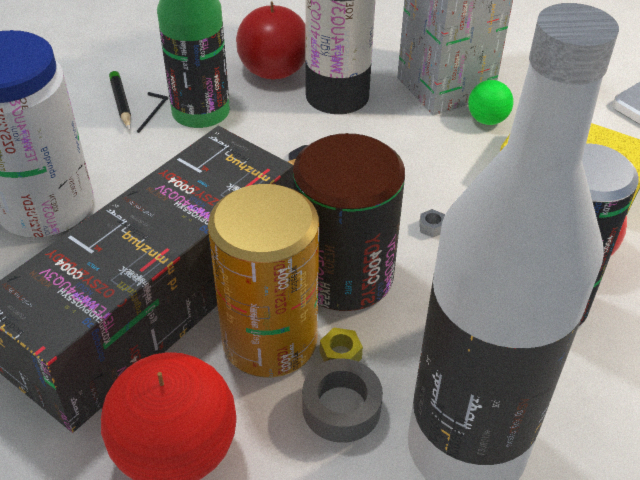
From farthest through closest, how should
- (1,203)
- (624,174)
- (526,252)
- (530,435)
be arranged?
(1,203)
(624,174)
(530,435)
(526,252)

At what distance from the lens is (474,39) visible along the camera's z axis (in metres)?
0.722

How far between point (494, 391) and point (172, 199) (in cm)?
26.4

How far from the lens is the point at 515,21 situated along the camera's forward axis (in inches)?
34.57

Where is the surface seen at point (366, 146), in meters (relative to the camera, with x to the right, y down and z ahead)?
(0.031, -0.063, 0.559)

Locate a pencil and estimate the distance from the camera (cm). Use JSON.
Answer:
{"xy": [120, 97], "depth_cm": 76.2}

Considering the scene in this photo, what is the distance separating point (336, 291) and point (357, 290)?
0.58 inches

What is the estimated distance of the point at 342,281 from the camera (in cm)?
57.4

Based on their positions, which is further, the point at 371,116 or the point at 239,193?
the point at 371,116

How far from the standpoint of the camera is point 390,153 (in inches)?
21.84

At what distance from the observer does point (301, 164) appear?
54.6 cm

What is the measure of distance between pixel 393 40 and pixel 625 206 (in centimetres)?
40.5

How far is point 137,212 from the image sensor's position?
22.15 inches

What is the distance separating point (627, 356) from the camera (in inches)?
22.68

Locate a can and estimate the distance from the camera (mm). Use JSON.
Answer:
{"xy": [266, 278], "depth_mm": 485}

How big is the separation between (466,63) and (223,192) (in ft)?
0.924

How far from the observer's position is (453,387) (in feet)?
1.424

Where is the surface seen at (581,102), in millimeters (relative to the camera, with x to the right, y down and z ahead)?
(101, -53, 321)

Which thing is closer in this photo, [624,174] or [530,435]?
[530,435]
